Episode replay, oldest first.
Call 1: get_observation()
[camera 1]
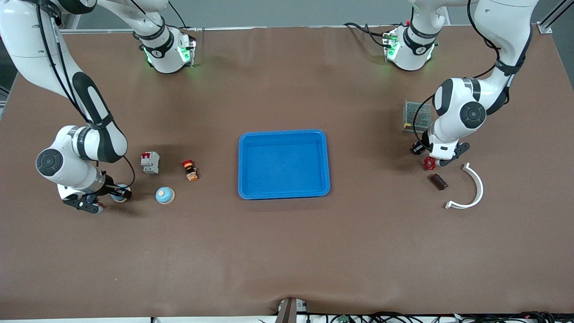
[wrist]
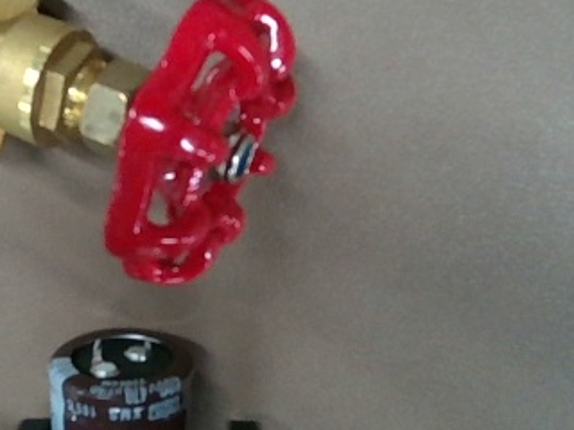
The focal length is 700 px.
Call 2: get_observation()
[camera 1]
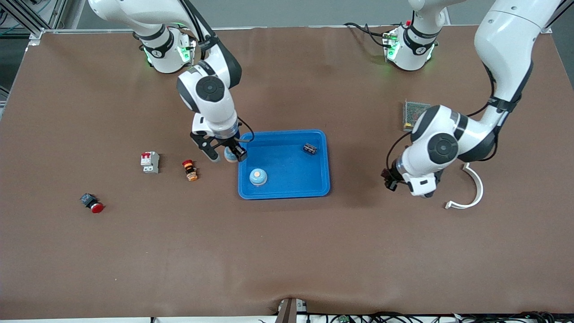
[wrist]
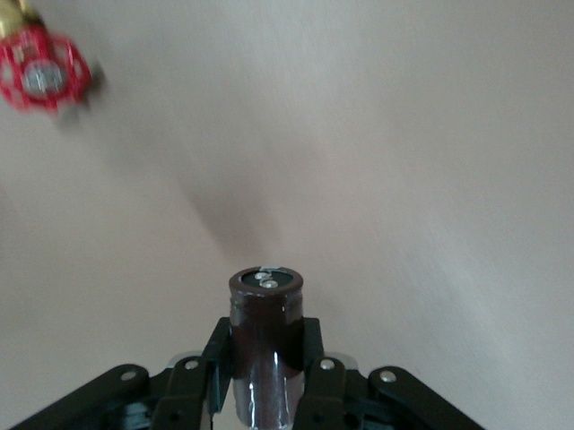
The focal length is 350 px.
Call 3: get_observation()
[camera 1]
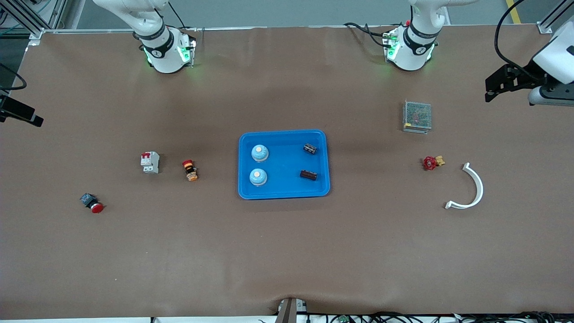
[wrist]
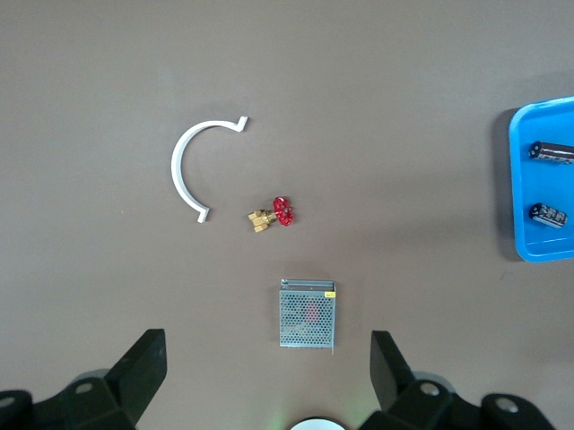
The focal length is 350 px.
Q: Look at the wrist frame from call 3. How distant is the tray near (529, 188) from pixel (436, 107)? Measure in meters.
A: 0.214 metres
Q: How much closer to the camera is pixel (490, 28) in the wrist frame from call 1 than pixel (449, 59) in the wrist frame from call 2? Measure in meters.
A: 0.059 metres
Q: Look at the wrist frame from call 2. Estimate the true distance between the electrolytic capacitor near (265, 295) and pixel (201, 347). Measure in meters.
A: 0.164 metres
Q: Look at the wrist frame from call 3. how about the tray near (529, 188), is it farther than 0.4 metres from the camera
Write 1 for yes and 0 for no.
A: 1
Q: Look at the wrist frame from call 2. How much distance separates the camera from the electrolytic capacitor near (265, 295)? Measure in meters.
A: 0.126 metres
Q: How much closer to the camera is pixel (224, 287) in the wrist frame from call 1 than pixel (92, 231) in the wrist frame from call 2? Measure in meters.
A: 0.099 metres
